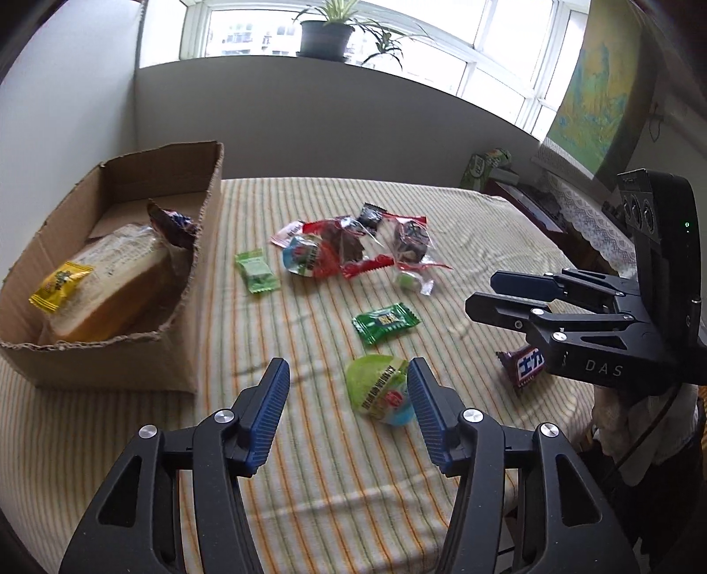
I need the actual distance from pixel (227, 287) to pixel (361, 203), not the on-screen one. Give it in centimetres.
around 19.7 cm
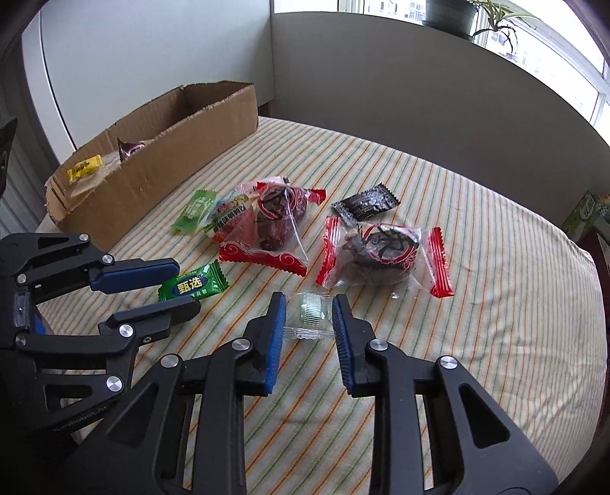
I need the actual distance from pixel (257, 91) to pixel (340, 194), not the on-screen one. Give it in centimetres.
around 60.4 cm
